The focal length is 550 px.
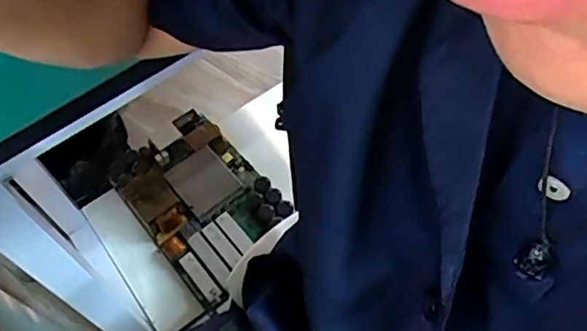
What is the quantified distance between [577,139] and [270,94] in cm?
94.1

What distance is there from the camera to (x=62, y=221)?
37.70 inches

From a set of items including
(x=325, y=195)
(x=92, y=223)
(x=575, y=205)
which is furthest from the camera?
(x=92, y=223)

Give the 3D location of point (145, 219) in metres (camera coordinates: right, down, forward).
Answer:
(-0.242, 0.087, 0.891)

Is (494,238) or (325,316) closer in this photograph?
(494,238)

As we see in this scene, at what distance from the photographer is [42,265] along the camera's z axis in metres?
0.553

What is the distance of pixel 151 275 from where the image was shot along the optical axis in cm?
94.7

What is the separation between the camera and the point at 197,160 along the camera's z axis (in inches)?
38.99

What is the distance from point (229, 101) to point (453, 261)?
3.620 ft

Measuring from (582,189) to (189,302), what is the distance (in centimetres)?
77.9

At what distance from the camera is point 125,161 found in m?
0.999

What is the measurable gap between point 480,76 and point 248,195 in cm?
79.5

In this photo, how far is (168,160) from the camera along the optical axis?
1.002m

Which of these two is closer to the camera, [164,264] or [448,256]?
[448,256]

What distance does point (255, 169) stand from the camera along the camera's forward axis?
0.993 metres

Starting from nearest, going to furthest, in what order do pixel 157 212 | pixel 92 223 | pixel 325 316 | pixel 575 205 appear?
1. pixel 575 205
2. pixel 325 316
3. pixel 157 212
4. pixel 92 223

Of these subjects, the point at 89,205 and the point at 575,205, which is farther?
the point at 89,205

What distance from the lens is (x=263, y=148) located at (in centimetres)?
103.2

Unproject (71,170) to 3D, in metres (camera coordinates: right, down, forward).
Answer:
(-0.398, 0.008, 0.980)

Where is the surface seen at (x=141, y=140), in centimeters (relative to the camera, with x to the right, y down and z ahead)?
(-28.9, -4.8, 103.9)

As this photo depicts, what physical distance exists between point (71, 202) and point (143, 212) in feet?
0.564

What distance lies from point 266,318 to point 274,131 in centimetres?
63.4

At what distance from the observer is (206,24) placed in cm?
31.3
